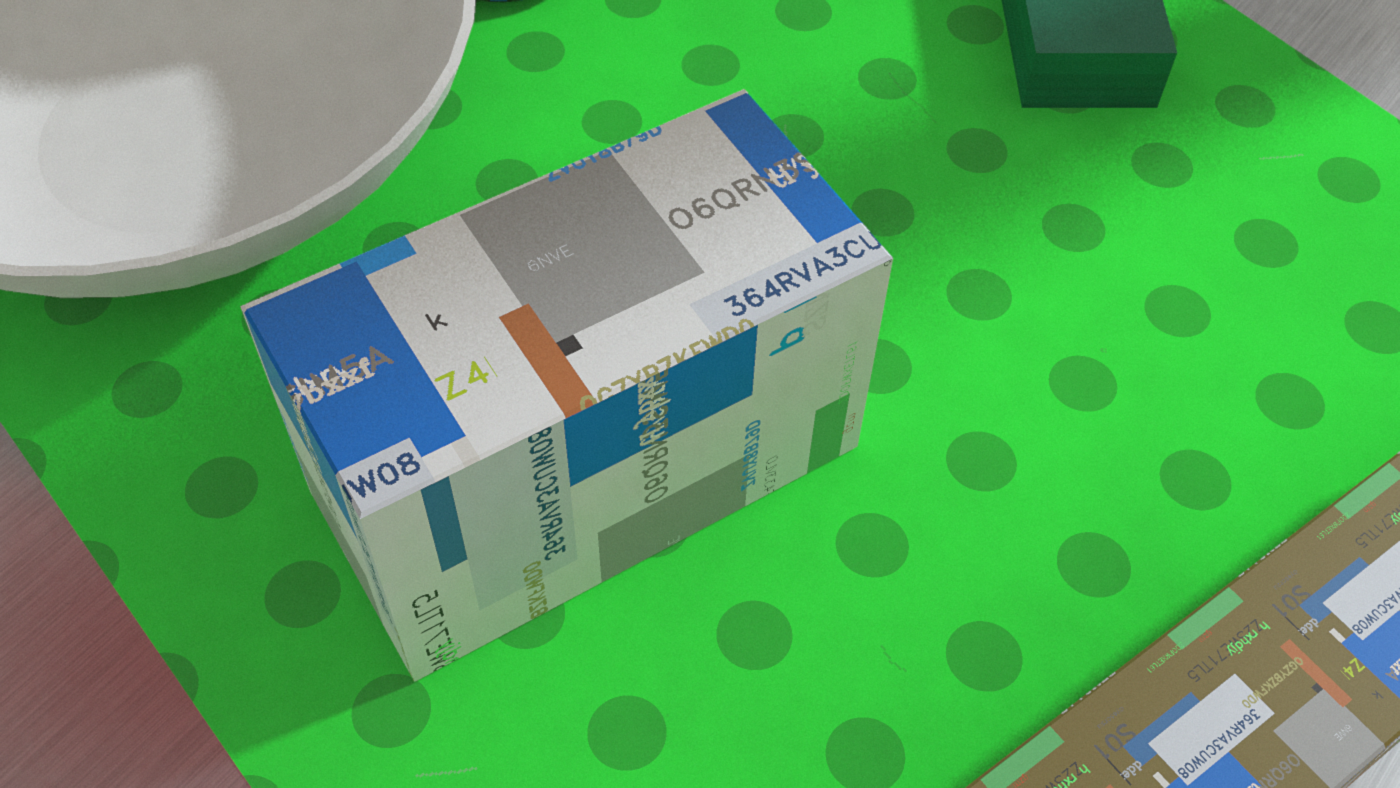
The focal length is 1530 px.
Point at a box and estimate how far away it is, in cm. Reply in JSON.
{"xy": [576, 372], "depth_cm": 31.5}
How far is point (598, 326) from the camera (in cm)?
32.1
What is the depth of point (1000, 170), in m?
0.454
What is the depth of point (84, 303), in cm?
42.0
